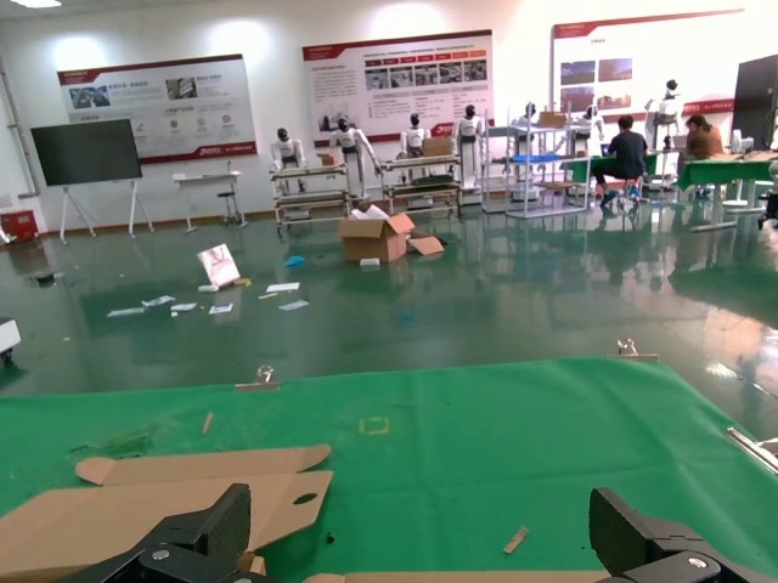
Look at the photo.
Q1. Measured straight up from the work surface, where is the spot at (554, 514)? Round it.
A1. 0 centimetres.

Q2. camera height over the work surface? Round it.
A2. 35 centimetres.

